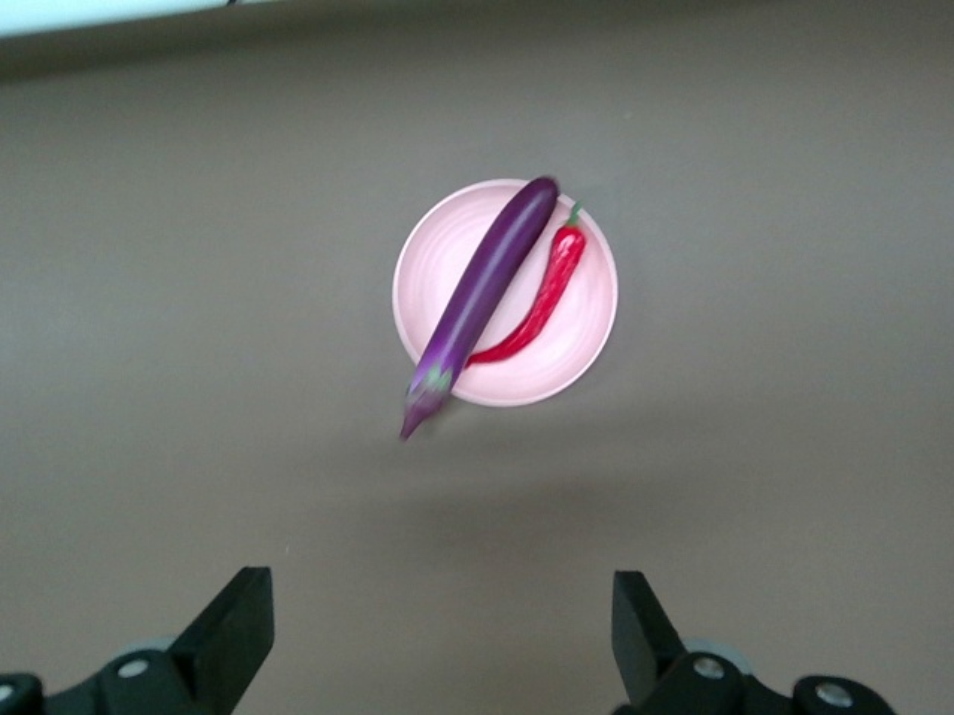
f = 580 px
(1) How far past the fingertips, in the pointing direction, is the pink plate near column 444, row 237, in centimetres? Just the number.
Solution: 37.2
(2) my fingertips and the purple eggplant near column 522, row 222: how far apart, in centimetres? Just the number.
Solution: 36.1
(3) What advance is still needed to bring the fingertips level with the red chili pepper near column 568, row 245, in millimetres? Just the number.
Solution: 341
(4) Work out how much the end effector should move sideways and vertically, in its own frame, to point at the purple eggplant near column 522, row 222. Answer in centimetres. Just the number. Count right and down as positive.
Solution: 4.3, -15.1
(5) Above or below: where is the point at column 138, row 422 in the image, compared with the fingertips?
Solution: above
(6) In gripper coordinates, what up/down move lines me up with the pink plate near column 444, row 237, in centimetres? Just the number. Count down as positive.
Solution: -14.4
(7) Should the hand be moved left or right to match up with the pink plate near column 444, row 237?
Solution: left
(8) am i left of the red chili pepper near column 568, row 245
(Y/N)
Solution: Y
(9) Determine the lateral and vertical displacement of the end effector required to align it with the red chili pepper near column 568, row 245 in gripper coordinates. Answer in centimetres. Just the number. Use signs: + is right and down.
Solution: 8.4, -13.4
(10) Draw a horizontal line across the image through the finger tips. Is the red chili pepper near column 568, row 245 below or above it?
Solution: above
